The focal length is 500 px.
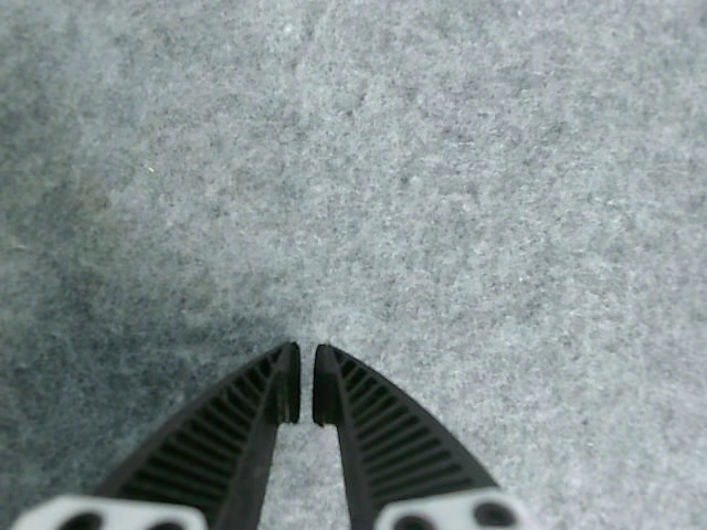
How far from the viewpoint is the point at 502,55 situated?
0.170 m

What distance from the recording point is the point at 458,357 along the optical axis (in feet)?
0.520

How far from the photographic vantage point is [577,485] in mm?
156

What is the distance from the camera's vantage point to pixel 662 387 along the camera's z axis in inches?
6.35

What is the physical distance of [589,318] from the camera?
0.534 ft

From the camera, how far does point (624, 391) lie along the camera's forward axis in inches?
6.32

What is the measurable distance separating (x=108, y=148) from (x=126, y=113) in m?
0.013

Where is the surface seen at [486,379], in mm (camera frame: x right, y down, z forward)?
(44, 38, 158)

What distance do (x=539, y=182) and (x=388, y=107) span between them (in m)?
0.056

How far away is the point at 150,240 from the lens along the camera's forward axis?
0.506 feet

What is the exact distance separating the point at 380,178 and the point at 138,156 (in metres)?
0.076

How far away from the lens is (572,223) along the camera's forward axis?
0.166 meters

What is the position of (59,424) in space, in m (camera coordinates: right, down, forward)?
(-0.084, 0.048, 0.146)

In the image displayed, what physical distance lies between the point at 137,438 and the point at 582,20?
199mm

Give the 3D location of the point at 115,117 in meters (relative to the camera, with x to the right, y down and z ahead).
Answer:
(-0.072, -0.045, 0.157)

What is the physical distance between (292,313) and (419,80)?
0.288 ft

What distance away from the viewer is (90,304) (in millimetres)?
151

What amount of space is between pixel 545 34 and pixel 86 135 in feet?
0.507
